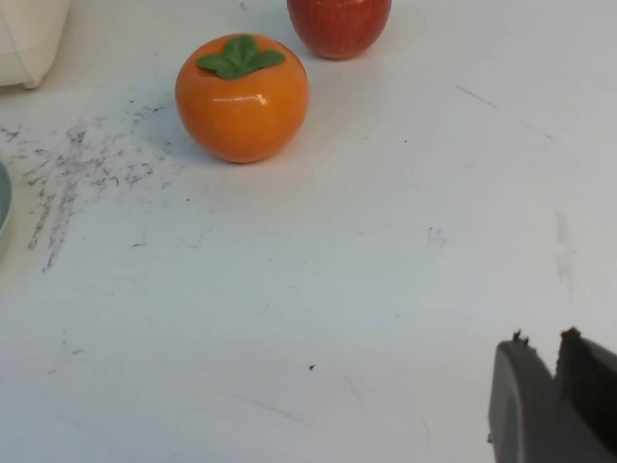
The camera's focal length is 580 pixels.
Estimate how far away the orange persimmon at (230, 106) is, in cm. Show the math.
Real size ≈ 7.9 cm
Opposite edges: (196, 141), (288, 49)
Size in pixels = √((288 - 196)² + (141 - 49)²) = 130 px
Depth = focal length · real size / size in pixels = 580 · 7.9 / 130 = 35.2 cm
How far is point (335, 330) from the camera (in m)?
0.273
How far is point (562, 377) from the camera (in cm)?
10.2
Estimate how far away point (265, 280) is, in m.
0.298
